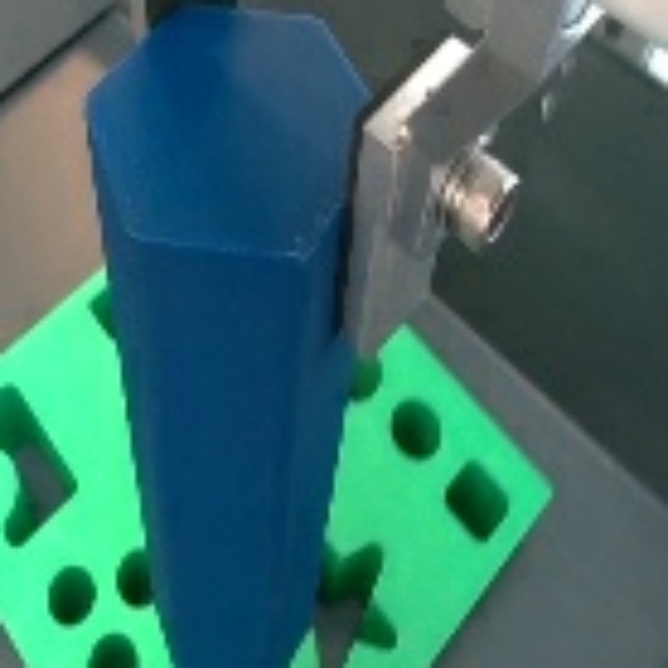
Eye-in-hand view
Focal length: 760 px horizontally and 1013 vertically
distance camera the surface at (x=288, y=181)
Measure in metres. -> 0.118
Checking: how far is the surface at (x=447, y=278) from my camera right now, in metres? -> 0.483
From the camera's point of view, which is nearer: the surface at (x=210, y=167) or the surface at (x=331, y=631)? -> surface at (x=210, y=167)
